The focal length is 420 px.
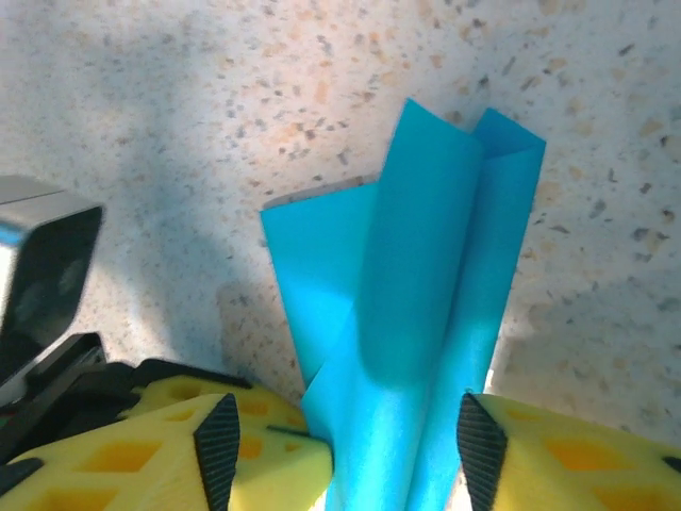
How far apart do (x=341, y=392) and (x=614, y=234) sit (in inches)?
3.22

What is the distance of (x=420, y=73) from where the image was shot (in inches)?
3.51

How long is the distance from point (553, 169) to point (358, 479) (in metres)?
0.09

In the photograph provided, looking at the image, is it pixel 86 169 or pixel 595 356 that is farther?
pixel 86 169

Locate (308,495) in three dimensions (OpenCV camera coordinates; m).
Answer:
(-0.010, 0.072, 0.127)

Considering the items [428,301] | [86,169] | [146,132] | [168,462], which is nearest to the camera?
[168,462]

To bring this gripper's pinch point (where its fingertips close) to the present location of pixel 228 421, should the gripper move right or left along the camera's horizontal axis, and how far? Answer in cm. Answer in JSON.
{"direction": "left", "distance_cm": 2.6}

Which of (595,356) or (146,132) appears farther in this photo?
(146,132)

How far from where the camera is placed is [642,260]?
0.240 ft

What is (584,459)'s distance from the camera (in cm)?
6.9

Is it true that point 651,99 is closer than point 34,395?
Yes

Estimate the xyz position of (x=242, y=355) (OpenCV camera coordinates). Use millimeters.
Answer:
(-39, 37, 161)

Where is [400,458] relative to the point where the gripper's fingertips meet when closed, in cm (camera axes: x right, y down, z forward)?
(1.2, 1.2, 0.5)

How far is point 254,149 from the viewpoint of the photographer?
0.417 ft

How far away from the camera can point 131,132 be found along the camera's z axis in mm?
171

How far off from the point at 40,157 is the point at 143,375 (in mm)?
179

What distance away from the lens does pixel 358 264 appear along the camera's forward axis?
0.11 m

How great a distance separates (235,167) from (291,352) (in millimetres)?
64

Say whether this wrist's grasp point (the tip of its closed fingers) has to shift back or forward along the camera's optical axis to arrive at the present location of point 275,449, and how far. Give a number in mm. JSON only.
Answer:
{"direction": "forward", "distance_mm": 31}

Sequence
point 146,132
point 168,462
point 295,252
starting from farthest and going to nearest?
point 146,132 → point 295,252 → point 168,462

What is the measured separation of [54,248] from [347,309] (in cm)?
7.6

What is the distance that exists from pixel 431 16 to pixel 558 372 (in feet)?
0.26

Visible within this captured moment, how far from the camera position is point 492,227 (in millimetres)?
81

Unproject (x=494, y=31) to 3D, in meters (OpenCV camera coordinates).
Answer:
(0.029, -0.043, 0.078)

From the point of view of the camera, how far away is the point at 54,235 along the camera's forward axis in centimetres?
10.1

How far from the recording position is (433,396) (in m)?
0.10

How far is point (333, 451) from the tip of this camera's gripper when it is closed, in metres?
0.05
